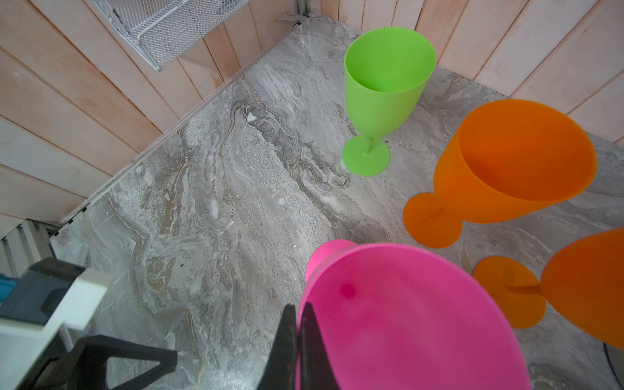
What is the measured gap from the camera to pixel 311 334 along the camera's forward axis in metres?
0.073

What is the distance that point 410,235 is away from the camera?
30.3 centimetres

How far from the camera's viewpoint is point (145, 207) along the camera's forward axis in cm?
38.1

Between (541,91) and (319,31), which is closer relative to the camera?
(541,91)

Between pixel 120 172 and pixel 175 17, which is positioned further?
pixel 120 172

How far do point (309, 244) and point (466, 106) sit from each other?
0.344 metres

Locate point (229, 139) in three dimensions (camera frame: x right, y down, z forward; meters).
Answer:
(-0.127, -0.091, 0.412)

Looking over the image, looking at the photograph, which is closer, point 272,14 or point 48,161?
point 48,161

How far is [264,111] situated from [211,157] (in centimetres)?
13.2

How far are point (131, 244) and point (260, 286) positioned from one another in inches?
9.05

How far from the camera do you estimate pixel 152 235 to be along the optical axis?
0.359 metres

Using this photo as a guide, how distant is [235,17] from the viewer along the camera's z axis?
473 millimetres

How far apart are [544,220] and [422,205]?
0.150 meters

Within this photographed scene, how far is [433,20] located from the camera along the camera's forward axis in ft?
1.289

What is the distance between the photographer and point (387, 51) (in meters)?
0.236

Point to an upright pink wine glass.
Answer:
[405, 321]

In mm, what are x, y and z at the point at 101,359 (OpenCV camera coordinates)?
(-182, 148, 204)

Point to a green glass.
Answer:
(384,84)

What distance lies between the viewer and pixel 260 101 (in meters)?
0.438
